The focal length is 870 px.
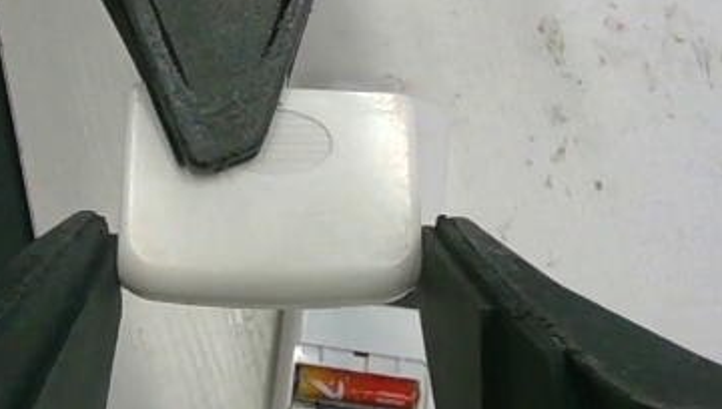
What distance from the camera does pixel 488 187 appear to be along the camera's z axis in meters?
0.355

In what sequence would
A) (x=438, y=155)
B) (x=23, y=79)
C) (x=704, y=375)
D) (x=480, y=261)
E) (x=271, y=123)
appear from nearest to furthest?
(x=704, y=375)
(x=480, y=261)
(x=271, y=123)
(x=23, y=79)
(x=438, y=155)

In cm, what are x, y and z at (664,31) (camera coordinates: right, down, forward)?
(13.7, -7.9, 40.0)

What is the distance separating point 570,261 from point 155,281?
25.0 centimetres

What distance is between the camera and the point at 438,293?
5.62 inches

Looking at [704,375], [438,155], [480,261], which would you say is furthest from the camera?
[438,155]

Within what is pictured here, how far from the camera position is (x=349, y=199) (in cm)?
14.3

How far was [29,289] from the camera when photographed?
10.5 cm

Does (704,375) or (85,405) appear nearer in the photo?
(704,375)

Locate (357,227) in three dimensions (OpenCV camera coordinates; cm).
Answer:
(-0.1, 0.3, 14.2)

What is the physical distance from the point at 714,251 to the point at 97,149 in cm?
25.6

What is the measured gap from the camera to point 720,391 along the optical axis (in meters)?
0.080

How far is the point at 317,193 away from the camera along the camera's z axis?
0.468 ft

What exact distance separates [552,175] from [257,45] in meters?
0.247

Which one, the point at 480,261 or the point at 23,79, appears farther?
the point at 23,79

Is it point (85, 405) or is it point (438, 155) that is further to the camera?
point (438, 155)

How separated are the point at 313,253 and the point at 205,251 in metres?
0.017

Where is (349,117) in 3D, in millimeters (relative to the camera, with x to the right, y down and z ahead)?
(-2, -15, 148)

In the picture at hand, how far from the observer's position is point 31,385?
0.106m

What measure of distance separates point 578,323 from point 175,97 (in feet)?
0.224

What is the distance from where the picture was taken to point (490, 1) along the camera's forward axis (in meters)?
0.376

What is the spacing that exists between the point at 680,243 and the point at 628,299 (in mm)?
36

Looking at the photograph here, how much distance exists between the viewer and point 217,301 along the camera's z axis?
14.1cm
